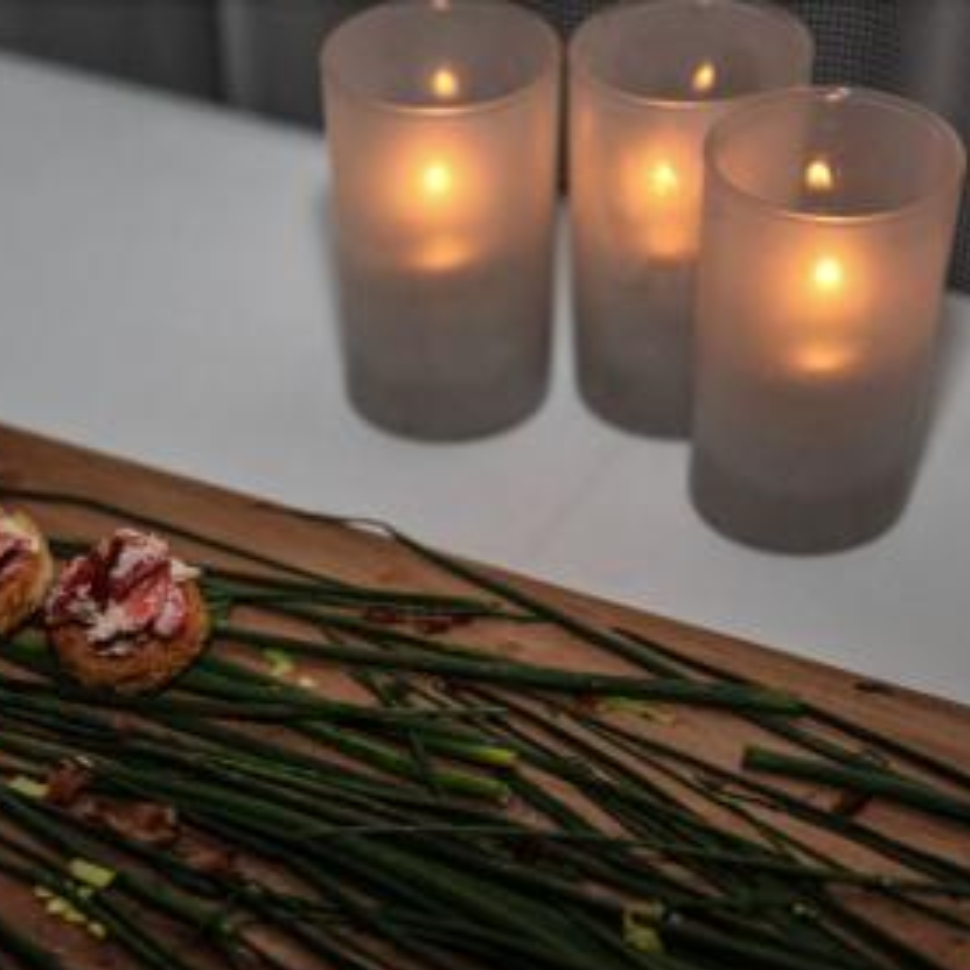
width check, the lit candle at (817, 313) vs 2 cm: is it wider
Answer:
Yes
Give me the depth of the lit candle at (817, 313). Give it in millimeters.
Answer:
Roughly 761 mm
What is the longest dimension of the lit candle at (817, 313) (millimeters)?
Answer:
Roughly 105 mm
